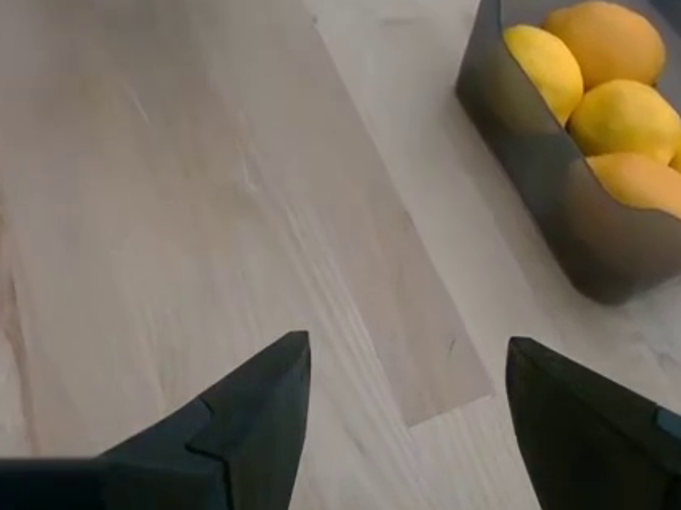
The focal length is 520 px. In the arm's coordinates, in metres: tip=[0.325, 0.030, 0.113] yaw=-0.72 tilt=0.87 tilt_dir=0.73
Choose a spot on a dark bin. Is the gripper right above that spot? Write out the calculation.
Dark bin: pixel (625, 248)
Going straight down, the gripper lands at: (348, 453)
Error right in the image ≈ 0.125 m
Error up in the image ≈ 0.088 m
Image right, in the arm's axes = (cos(yaw), sin(yaw)) = (cos(-0.72), sin(-0.72)) = (0.752, -0.659)
Image up, in the arm's axes = (-sin(yaw), cos(yaw)) = (0.659, 0.752)
Move = error right × image right + error up × image up = 0.125 × (0.752, -0.659) + 0.088 × (0.659, 0.752) = (0.152, -0.016) m
New position = tip + move = (0.325, 0.030) + (0.152, -0.016) = (0.477, 0.014) m
Length of the move = √(0.152² + (-0.016)²) = 0.153 m
Lined up (within 0.02 m)? 0.153 ≥ 0.02, so no
